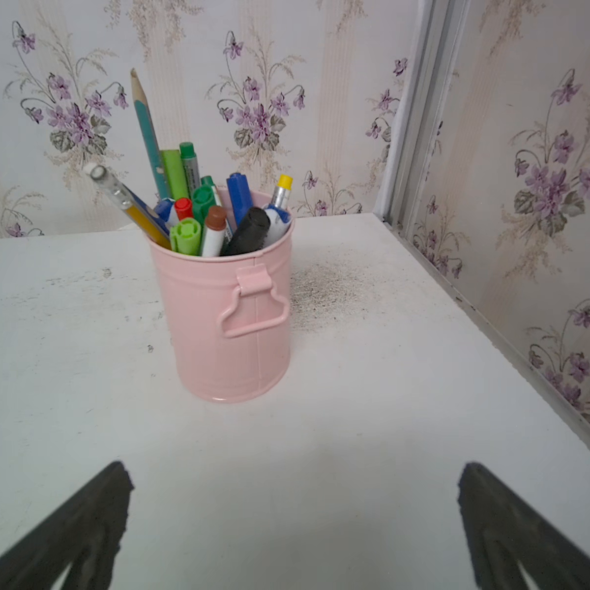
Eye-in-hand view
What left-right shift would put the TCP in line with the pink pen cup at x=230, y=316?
left: 34 mm

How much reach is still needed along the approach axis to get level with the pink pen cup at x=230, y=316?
112 mm

